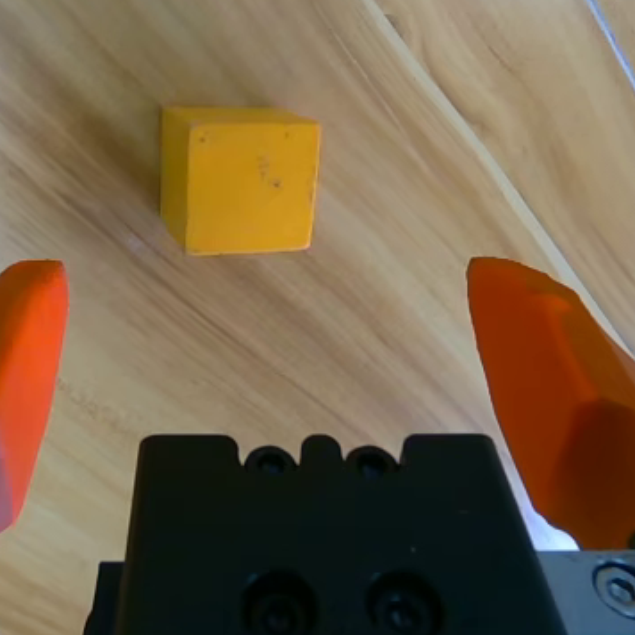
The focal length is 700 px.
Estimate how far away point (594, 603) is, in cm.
7.4
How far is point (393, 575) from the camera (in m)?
0.07
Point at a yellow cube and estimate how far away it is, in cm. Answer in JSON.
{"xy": [241, 179], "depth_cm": 20.4}
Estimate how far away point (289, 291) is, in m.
0.27
